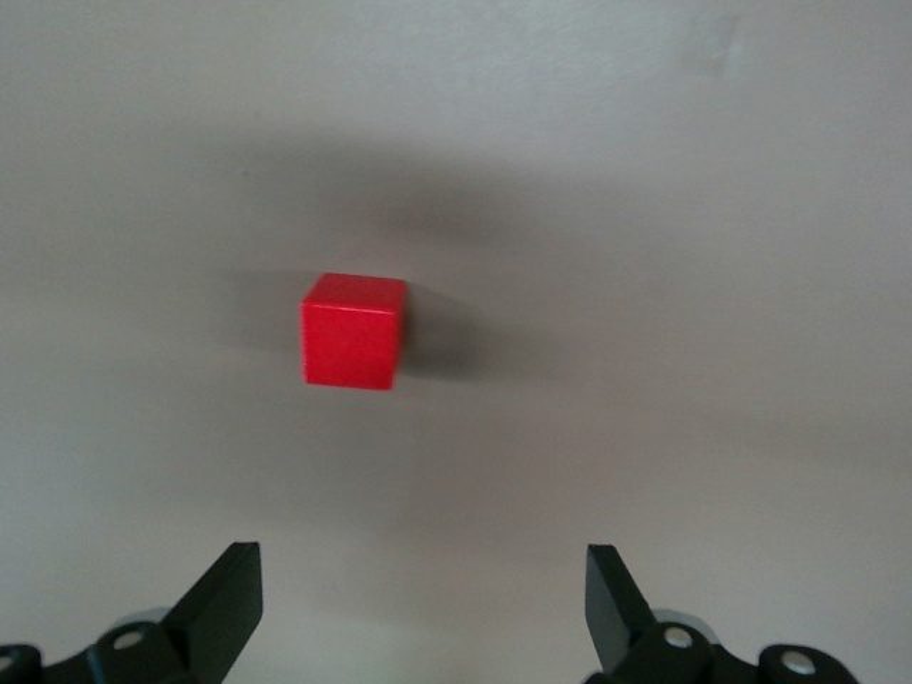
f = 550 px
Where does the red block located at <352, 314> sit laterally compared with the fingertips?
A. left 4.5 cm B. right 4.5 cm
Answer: A.
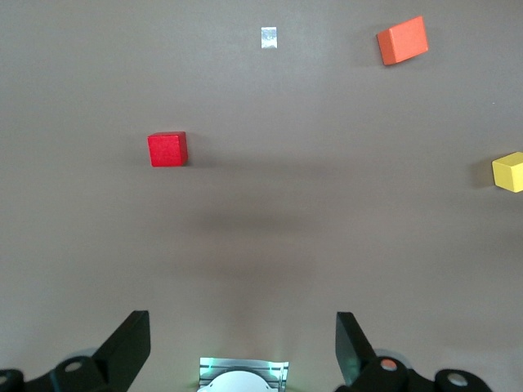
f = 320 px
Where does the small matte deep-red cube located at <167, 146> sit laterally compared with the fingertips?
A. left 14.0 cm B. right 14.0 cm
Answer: A.
